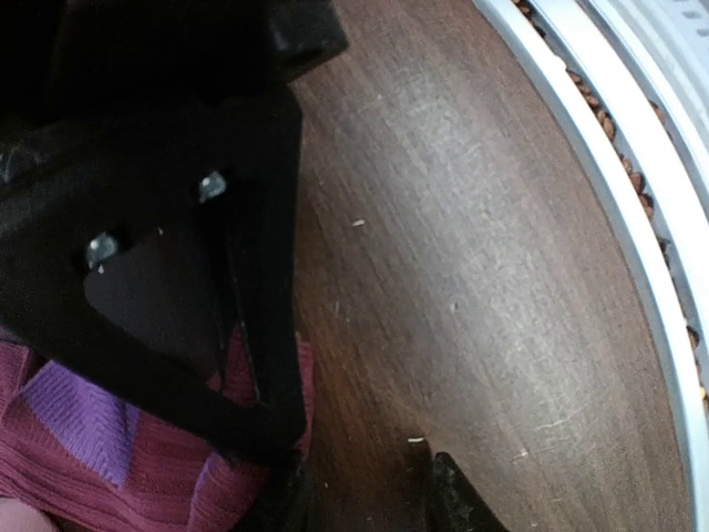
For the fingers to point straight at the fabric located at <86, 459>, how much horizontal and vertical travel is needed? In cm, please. 8.9 centimeters to the left; 0.2 centimeters down
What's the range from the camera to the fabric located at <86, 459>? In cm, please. 8.7 centimeters
